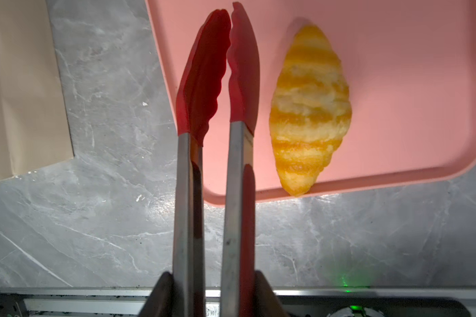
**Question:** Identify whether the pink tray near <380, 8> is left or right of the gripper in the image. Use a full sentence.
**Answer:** Aligning the TCP with the pink tray near <380, 8> requires a shift to the right.

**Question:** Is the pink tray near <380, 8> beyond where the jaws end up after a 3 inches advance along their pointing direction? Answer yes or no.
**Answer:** Yes.

